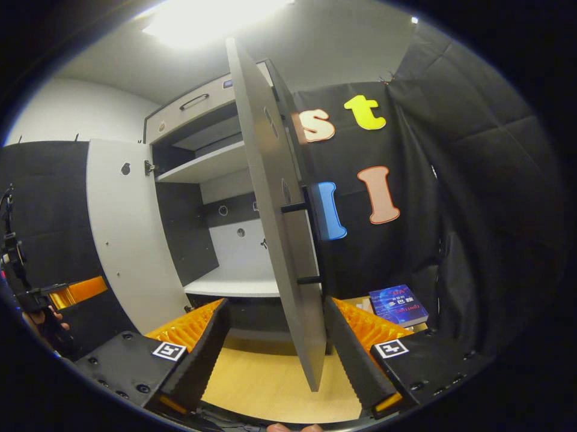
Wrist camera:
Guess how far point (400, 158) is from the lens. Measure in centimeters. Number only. 79.4
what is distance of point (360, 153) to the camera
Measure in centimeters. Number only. 83.5
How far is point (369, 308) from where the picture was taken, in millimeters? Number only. 583
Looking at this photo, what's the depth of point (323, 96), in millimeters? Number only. 853
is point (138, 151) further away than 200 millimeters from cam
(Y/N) Y
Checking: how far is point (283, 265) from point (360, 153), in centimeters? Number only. 84.8
